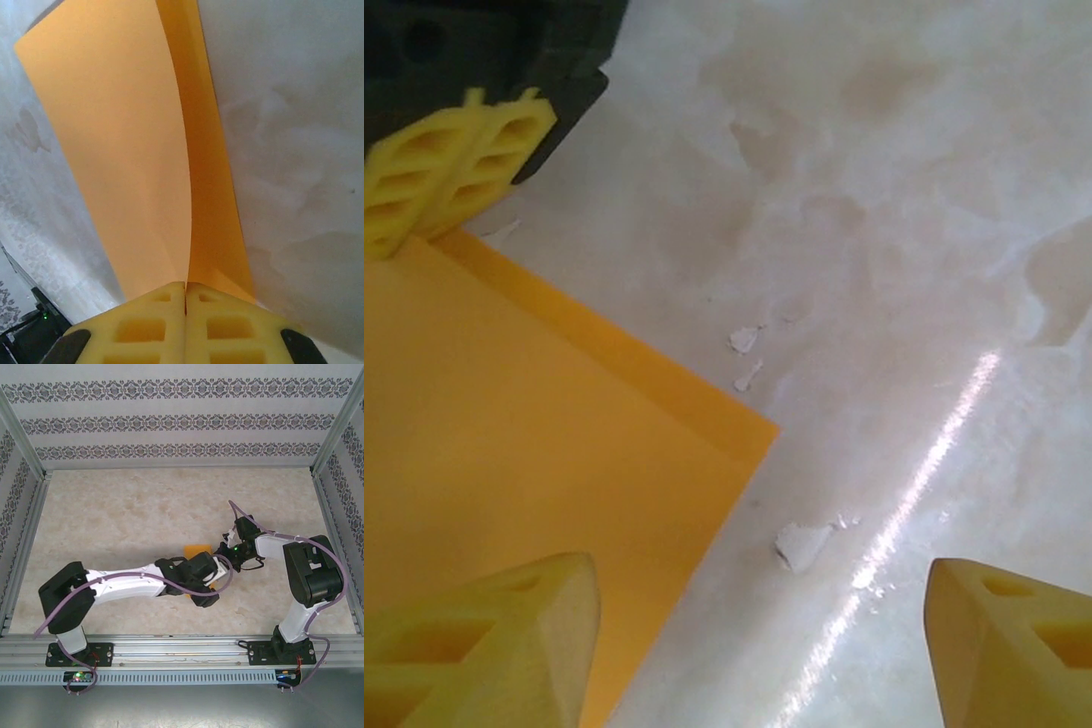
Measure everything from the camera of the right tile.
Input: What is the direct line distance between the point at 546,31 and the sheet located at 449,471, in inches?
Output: 3.8in
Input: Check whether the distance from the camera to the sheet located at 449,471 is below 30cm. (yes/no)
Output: yes
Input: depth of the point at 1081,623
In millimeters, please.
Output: 69mm
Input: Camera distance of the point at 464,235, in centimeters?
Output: 16.1cm
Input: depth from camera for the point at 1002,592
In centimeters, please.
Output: 7.8cm
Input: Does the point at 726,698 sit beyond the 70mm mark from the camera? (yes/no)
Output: yes
